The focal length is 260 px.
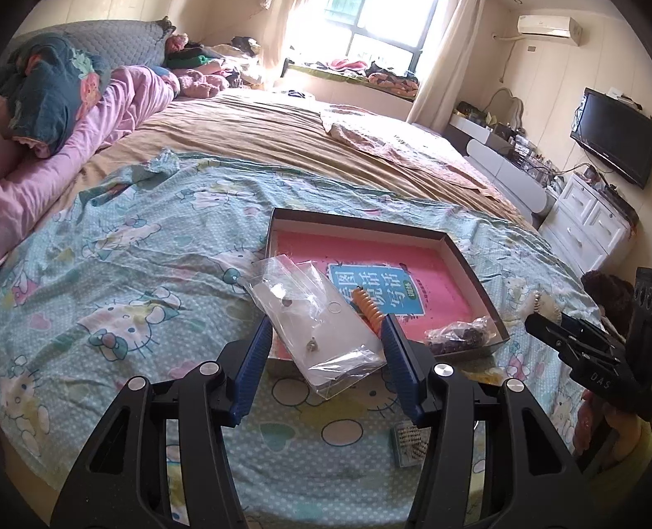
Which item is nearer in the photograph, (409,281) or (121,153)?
(409,281)

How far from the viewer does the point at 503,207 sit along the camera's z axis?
0.791 metres

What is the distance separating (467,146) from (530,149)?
65.9 cm

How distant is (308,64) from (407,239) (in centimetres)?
283.1

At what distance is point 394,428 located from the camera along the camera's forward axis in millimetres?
194

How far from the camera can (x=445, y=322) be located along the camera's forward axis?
1.022 ft

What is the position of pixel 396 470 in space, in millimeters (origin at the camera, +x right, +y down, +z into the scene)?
(62, 183, 165)

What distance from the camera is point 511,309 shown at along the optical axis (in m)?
0.363

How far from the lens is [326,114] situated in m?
1.099

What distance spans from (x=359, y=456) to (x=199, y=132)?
2.761 feet

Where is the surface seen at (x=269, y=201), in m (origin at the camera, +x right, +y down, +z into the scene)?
(-0.096, -0.107, 0.421)

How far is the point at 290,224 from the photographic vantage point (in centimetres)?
36.9

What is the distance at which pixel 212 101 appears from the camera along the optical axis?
994 mm

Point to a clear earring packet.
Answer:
(321, 326)

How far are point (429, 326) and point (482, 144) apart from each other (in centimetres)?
229.7

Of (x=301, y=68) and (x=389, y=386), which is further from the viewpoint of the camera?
(x=301, y=68)

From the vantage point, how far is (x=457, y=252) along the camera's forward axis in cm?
39.2

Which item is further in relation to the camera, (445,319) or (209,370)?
(445,319)

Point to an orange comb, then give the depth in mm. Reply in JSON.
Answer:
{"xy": [367, 310], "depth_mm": 281}
